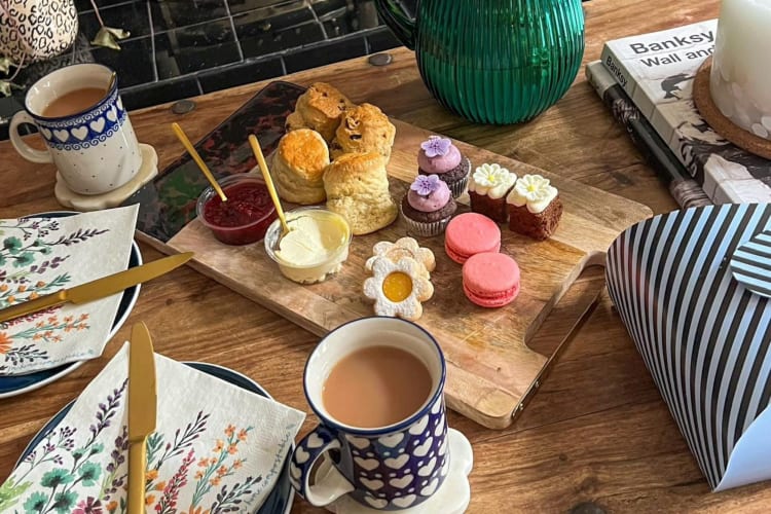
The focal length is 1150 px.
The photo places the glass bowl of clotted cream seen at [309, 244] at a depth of 85.5 centimetres.
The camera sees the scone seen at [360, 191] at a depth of 86.9 centimetres.
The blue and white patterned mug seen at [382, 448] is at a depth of 66.6 centimetres.
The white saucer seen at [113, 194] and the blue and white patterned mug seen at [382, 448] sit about 38.8 centimetres from each other.
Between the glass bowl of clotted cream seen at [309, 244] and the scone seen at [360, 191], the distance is 5.6 centimetres.
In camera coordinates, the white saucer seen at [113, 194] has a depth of 94.0 centimetres.
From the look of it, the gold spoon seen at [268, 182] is 88.7 centimetres from the camera.
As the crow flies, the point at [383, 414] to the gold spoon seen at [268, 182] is 27.0 centimetres.
